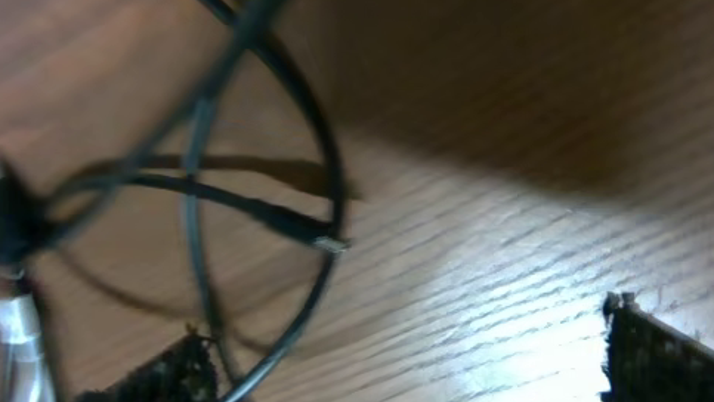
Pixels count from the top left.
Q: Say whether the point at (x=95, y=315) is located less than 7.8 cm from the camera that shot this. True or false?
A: false
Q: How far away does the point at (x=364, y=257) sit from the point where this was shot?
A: 15.2 cm
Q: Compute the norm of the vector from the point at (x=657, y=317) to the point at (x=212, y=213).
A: 14.1 cm
